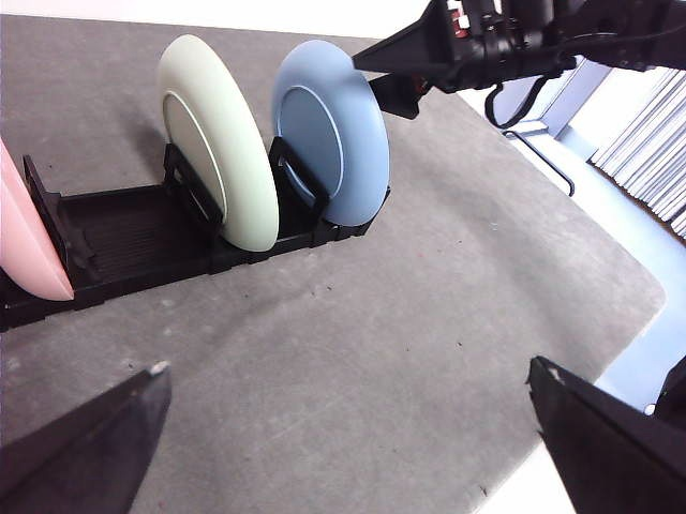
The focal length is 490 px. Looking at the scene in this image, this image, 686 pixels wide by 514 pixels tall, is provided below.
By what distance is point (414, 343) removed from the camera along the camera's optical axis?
1.761ft

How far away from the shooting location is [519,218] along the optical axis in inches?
32.42

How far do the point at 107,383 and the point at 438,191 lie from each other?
0.558 meters

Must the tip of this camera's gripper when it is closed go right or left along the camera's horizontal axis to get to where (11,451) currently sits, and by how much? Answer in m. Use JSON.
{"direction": "left", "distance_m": 0.058}

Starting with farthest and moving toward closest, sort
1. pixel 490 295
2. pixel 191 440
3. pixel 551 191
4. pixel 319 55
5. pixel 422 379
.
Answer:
pixel 551 191 > pixel 490 295 > pixel 422 379 > pixel 319 55 > pixel 191 440

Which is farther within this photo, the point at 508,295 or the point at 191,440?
the point at 508,295

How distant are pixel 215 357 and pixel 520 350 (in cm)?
37.4

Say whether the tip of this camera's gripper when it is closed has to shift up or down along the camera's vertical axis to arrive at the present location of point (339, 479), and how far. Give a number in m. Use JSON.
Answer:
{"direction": "down", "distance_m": 0.152}

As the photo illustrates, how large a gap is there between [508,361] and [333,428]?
0.840ft

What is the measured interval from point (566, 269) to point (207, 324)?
22.81 inches

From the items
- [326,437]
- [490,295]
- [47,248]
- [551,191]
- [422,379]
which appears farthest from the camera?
[551,191]

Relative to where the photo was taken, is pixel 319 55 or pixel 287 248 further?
pixel 287 248

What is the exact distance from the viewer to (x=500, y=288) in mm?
673

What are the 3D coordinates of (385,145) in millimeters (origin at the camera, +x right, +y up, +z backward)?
(32, 105, -454)

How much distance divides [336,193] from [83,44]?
1.421 ft

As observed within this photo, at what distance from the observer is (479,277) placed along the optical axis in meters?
0.671

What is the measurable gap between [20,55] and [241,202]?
424 millimetres

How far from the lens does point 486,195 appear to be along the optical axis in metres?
0.832

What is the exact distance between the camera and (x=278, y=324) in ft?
1.571

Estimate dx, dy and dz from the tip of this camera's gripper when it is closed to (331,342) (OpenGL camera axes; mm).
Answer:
(-20, -56, -367)

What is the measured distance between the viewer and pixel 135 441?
106mm

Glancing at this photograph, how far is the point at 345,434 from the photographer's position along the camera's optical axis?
1.406 feet

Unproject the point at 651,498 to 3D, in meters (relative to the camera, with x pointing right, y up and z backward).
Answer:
(0.048, -0.039, -0.078)

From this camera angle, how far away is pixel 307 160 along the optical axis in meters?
0.533

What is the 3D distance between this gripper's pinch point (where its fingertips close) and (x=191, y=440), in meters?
0.303

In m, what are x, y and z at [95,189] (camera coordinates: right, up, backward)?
(-0.262, 0.070, -0.503)

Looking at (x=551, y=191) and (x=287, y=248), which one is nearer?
(x=287, y=248)
